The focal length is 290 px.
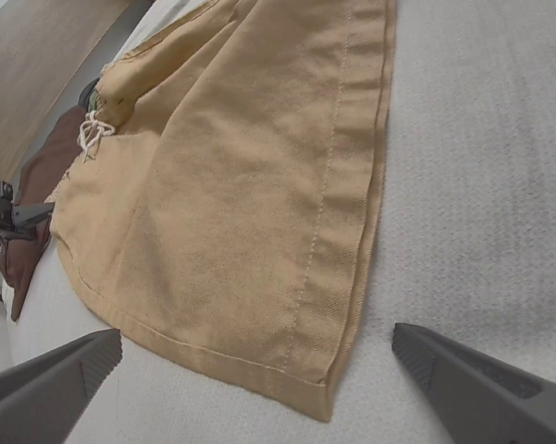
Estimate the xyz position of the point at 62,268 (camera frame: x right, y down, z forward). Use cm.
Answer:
(-25.2, 6.1, 29.2)

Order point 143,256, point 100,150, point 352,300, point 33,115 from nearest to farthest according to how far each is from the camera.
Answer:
point 352,300, point 143,256, point 100,150, point 33,115

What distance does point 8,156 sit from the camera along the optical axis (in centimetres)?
68.7

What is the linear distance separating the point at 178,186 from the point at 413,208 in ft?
0.386

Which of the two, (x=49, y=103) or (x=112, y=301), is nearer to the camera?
(x=112, y=301)

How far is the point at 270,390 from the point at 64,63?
121.0 centimetres

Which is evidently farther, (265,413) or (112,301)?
(112,301)

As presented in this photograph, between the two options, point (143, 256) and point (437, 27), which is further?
point (143, 256)

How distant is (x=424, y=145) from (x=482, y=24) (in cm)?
6.3

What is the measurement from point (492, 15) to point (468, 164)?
0.073m

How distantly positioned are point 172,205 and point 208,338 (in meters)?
0.073

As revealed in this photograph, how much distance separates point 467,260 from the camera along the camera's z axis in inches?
2.88

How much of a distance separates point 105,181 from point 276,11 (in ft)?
0.850

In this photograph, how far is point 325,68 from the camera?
13.1 centimetres

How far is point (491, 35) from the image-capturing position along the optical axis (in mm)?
86

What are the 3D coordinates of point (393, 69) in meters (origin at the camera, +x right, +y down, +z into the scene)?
(0.051, -0.065, 0.112)

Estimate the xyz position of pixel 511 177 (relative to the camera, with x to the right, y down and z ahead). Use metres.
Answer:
(0.068, -0.011, 0.071)

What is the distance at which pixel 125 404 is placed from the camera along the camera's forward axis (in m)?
0.136

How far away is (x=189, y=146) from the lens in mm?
153

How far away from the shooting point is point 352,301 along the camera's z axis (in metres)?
0.090

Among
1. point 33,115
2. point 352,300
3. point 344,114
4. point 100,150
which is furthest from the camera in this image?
point 33,115

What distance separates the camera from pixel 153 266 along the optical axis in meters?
0.154

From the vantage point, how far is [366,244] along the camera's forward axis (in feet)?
0.311
